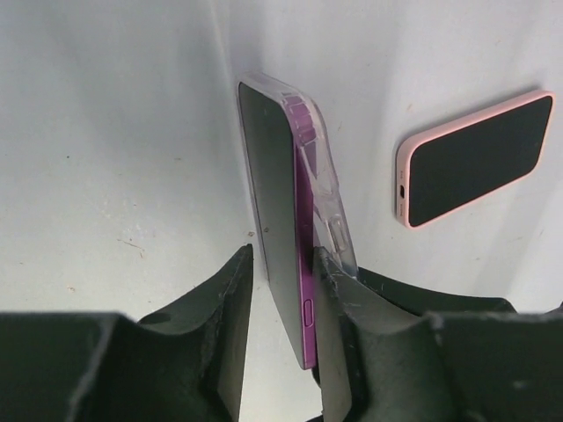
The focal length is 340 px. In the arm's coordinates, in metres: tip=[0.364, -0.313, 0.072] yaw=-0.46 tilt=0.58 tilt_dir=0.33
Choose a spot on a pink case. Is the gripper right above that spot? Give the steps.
Pink case: pixel (405, 151)
Spot straight below the gripper: (235, 198)
Gap right in the image ≈ 0.119 m
Gap up in the image ≈ 0.013 m
Image right, in the arm's axes = (cos(yaw), sin(yaw)) = (cos(-0.46), sin(-0.46)) = (0.896, -0.444)
Image up, in the arm's axes = (-sin(yaw), cos(yaw)) = (0.444, 0.896)
Move = gap right · image right + gap up · image up = 0.119 · (0.896, -0.444) + 0.013 · (0.444, 0.896) = (0.112, -0.041) m
Target = tip + move = (0.364, -0.313) + (0.112, -0.041) = (0.476, -0.354) m
Length of the move = √(0.112² + (-0.041)²) = 0.119 m
Lined up (within 0.02 m)? 0.119 ≥ 0.02, so no
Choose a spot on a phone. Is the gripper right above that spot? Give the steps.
Phone: pixel (454, 163)
Spot straight below the gripper: (235, 198)
Gap right in the image ≈ 0.165 m
Gap up in the image ≈ 0.000 m
Image right, in the arm's axes = (cos(yaw), sin(yaw)) = (cos(-0.46), sin(-0.46)) = (0.896, -0.444)
Image up, in the arm's axes = (-sin(yaw), cos(yaw)) = (0.444, 0.896)
Move = gap right · image right + gap up · image up = 0.165 · (0.896, -0.444) + 0.000 · (0.444, 0.896) = (0.148, -0.073) m
Target = tip + move = (0.364, -0.313) + (0.148, -0.073) = (0.512, -0.386) m
Length of the move = √(0.148² + (-0.073)²) = 0.165 m
Lined up (within 0.02 m)? 0.165 ≥ 0.02, so no
